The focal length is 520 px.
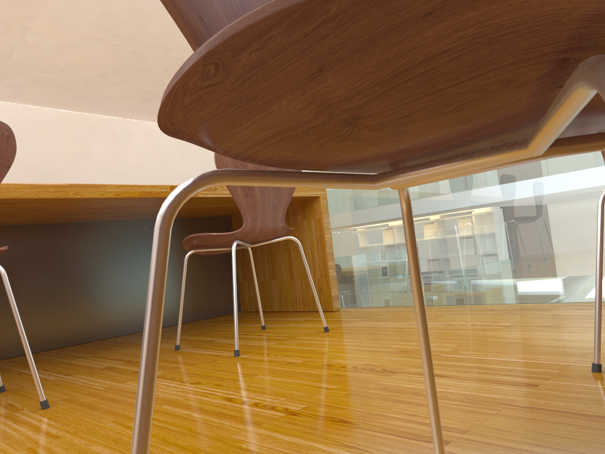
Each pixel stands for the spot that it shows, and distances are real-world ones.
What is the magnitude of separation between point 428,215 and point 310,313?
2.44 feet

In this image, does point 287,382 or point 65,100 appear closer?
point 287,382

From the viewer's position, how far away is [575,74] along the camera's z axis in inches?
7.9

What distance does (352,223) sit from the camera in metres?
2.56

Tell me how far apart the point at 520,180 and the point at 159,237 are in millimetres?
1922

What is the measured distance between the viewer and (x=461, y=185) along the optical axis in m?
2.19

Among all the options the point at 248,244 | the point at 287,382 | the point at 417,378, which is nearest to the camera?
the point at 417,378

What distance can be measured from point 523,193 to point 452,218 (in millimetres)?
307

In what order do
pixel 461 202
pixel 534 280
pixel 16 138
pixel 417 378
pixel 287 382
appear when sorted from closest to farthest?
pixel 417 378
pixel 287 382
pixel 534 280
pixel 461 202
pixel 16 138

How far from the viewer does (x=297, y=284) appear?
8.78 feet

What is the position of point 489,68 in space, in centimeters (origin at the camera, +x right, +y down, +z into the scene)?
(8, -7, 23)

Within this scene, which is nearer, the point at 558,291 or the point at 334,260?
the point at 558,291

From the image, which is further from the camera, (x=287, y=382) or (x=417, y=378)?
(x=287, y=382)

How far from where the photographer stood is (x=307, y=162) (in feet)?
1.17

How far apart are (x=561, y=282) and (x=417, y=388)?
1.16 m

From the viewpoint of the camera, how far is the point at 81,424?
1.06 m

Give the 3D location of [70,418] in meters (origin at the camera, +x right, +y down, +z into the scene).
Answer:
(-0.49, 0.41, 1.12)

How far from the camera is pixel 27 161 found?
24.8 feet

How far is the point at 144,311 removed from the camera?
2.61 m

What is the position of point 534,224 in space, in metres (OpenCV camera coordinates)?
(0.88, -0.01, 2.00)

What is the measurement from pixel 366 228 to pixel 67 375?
1430 millimetres

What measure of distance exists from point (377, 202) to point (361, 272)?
0.35m

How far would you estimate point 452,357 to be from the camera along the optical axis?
4.17ft
